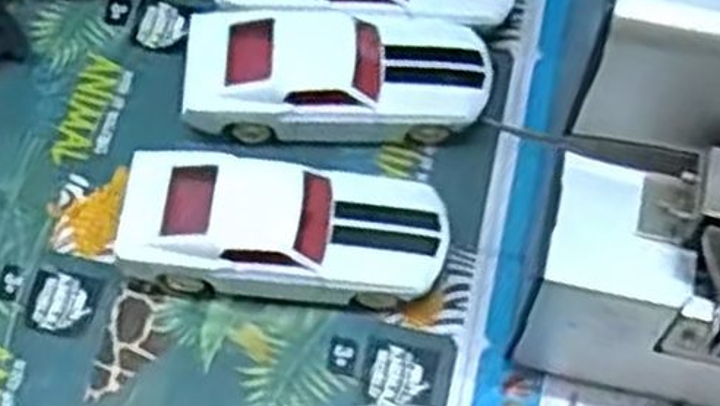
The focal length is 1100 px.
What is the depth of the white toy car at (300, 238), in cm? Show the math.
Endpoints: (120, 212), (448, 247)
True size ≈ 13.3 cm
Apparent size = √((448 - 120)² + (247 - 212)²) = 330 px
Depth = focal length × true size / apparent size = 1100 × 13.3 / 330 = 44.3 cm
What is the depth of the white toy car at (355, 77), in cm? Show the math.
Endpoints: (184, 73), (493, 79)
True size ≈ 13.4 cm
Apparent size = √((493 - 184)² + (79 - 73)²) = 309 px
Depth = focal length × true size / apparent size = 1100 × 13.4 / 309 = 47.7 cm
